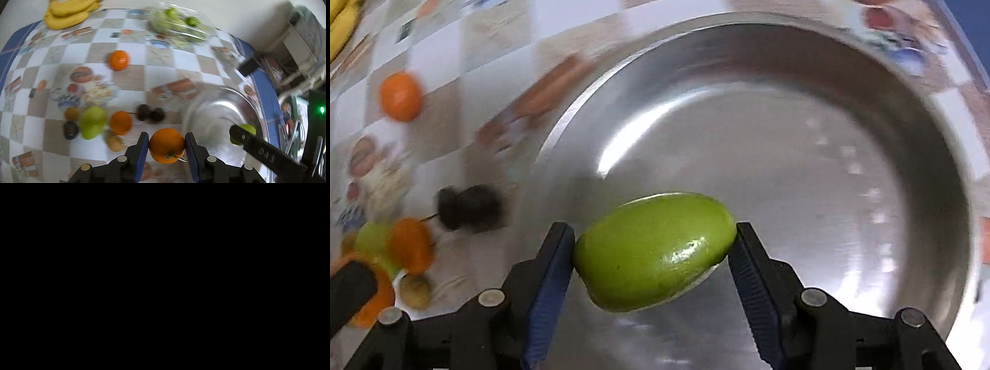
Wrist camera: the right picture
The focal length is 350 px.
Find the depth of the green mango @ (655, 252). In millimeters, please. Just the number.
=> 101
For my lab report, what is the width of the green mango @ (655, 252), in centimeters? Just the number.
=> 3.4
